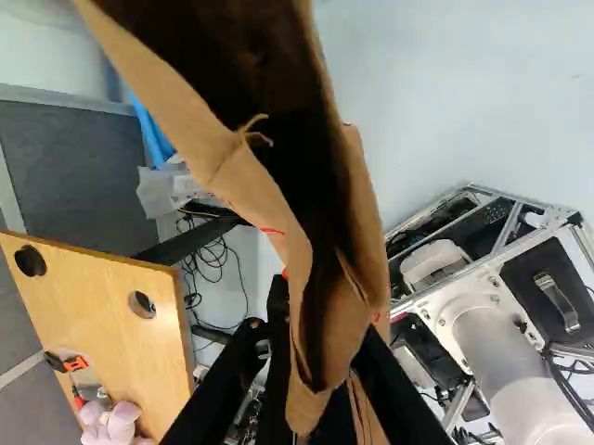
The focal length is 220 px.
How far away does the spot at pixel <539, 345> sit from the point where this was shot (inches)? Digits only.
19.3
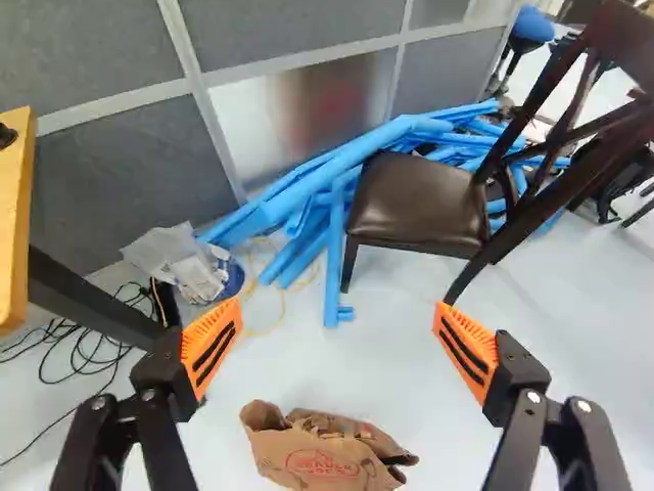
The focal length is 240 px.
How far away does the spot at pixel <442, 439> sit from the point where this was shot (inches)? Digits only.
30.5
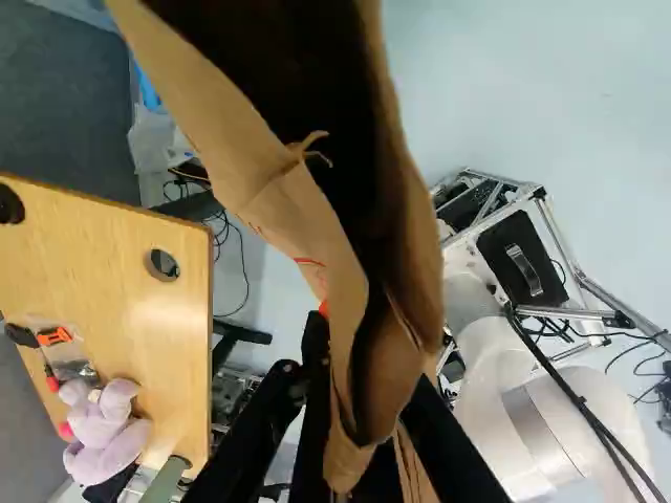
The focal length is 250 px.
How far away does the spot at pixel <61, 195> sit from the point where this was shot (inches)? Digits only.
18.8
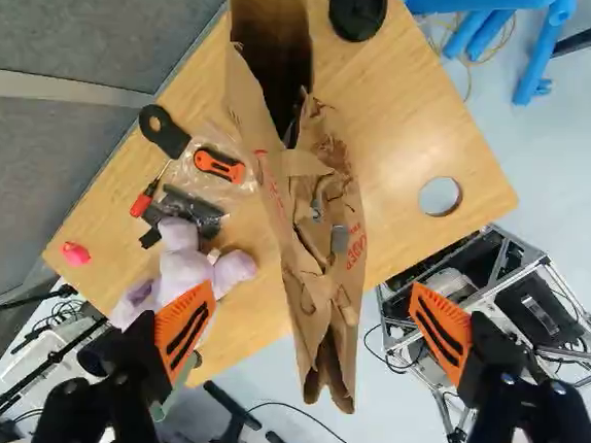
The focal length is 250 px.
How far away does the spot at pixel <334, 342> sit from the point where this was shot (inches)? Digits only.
9.9
